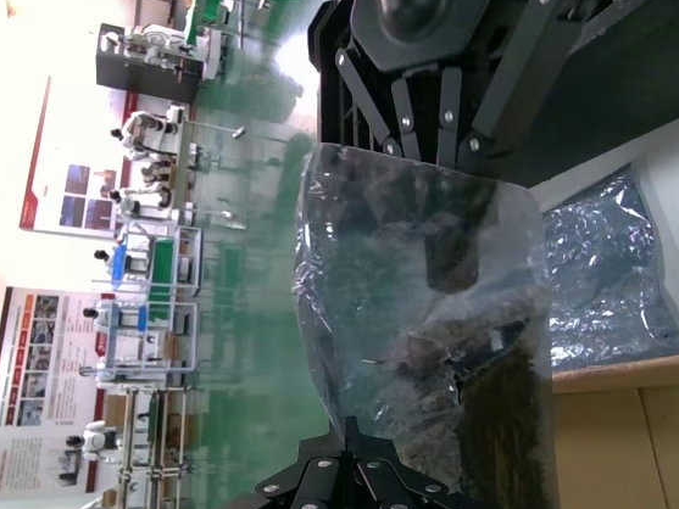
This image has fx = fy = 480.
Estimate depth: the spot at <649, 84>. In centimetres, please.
about 33 cm
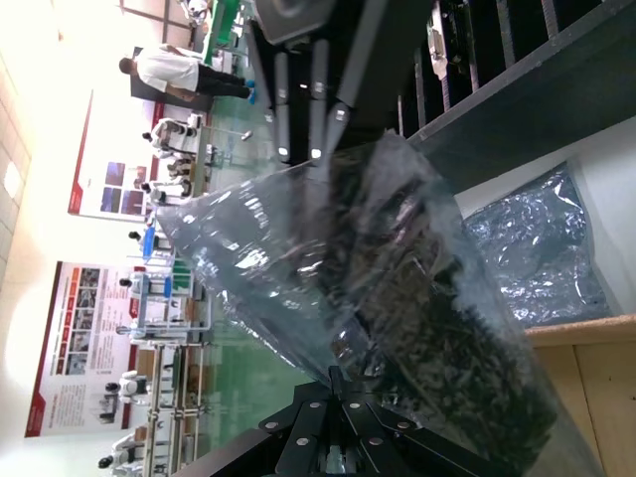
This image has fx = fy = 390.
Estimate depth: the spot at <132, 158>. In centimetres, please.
about 728 cm
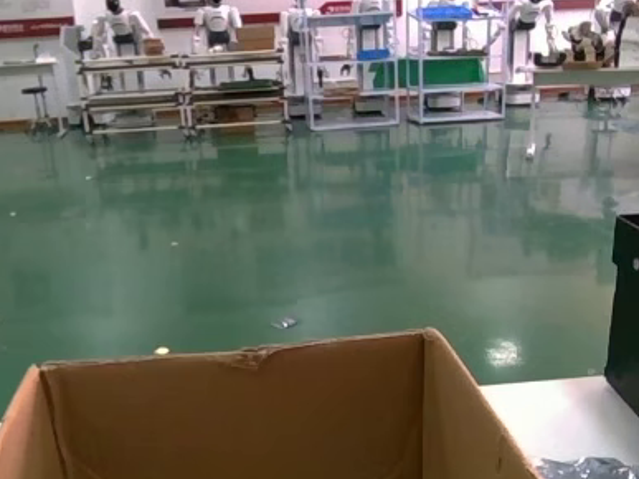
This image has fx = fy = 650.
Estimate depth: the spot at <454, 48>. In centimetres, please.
about 595 cm
